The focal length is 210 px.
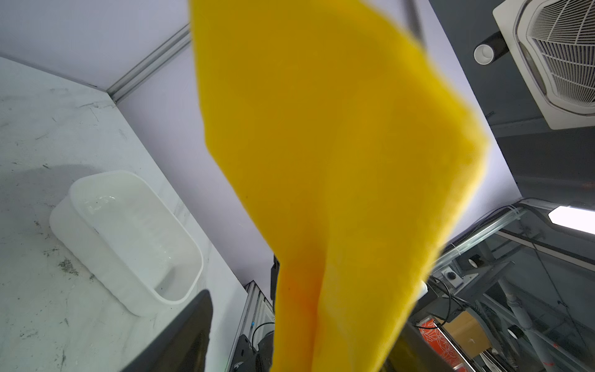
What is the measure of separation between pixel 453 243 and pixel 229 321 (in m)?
0.747

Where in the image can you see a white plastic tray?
(129, 235)

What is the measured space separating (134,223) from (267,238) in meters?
0.489

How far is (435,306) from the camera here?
39.5 centimetres

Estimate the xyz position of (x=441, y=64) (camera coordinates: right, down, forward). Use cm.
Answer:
(45.7, -33.8, 63.8)

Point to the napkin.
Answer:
[337,161]

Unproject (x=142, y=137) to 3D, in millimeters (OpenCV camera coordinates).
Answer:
(-489, -140, 685)

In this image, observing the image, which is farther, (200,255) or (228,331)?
(228,331)

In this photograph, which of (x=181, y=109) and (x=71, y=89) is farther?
(x=181, y=109)

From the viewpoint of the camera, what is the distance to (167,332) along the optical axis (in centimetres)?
7.0

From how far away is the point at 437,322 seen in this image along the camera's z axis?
1.313 ft

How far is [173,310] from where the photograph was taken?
16.09 inches

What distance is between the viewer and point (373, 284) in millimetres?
50

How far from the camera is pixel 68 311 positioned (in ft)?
0.898

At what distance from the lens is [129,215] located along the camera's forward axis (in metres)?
0.432

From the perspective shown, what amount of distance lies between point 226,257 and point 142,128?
489 mm

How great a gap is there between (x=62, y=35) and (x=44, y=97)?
0.138 m

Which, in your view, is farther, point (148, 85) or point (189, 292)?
point (148, 85)

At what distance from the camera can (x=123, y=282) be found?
317 mm
